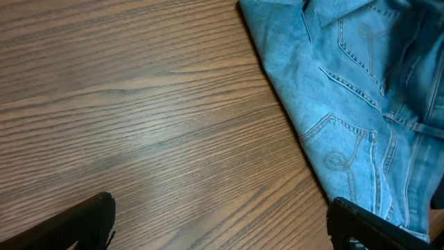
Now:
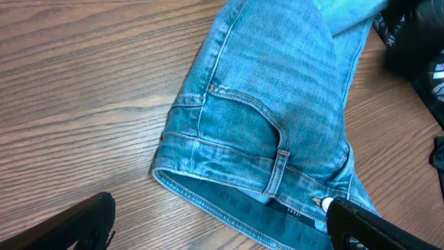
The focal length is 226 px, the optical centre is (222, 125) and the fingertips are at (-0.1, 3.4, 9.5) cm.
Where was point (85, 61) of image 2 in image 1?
[62, 40]
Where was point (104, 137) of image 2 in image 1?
[86, 121]
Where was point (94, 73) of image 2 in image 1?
[73, 53]
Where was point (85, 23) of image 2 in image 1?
[62, 0]
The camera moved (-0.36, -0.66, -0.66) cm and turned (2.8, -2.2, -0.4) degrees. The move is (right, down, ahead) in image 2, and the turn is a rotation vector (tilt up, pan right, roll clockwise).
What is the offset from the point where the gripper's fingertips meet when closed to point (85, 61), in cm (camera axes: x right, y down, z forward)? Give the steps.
In image 1: (62, 40)
Lens distortion: small
Corrected for the turn = (62, 40) rotated by (-2.8, 2.2, 0.4) degrees = (78, 53)
Parallax in y = 53 - 61 = -8 px, too small to triangulate
Depth by eye ≈ 23.9 cm
Right of the camera ≈ -14.7 cm
Down from the camera ≈ -6.8 cm
Offset = (right, down, depth) - fingertips = (-14.7, -6.8, 23.9) - (-0.1, 3.4, 9.5) = (-14.6, -10.2, 14.4) cm
Between the fingers? no
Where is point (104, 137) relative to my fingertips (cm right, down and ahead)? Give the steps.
In image 1: (86, 121)
Lens distortion: small
Corrected for the turn = (86, 121) rotated by (-2.8, 2.2, 0.4) degrees = (98, 131)
Parallax in x = 98 - 104 = -6 px, too small to triangulate
Depth by eye ≈ 22.8 cm
Right of the camera = (x - centre x) · depth / focal length = (104 - 222) · 22.8 / 226 = -11.9 cm
Down from the camera = (y - centre y) · depth / focal length = (137 - 125) · 22.8 / 226 = 1.2 cm
Offset = (right, down, depth) - fingertips = (-11.9, 1.2, 22.8) - (-0.1, 3.4, 9.5) = (-11.8, -2.2, 13.3) cm
Between the fingers? no
